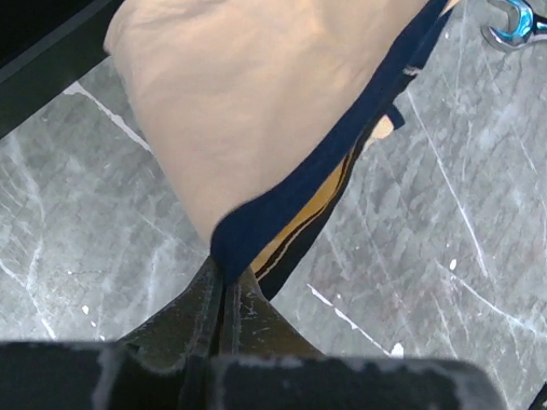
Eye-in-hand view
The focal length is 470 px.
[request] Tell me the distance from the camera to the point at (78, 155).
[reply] 27.5cm
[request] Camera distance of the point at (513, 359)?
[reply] 37.7cm
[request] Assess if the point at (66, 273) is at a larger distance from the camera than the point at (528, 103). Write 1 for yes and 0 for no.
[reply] 0
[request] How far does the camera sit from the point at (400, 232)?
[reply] 34.5cm
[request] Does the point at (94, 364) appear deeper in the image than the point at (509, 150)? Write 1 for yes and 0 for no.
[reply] 0
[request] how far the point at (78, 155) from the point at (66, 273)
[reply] 7.1cm
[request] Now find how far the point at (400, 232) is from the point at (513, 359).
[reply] 14.6cm
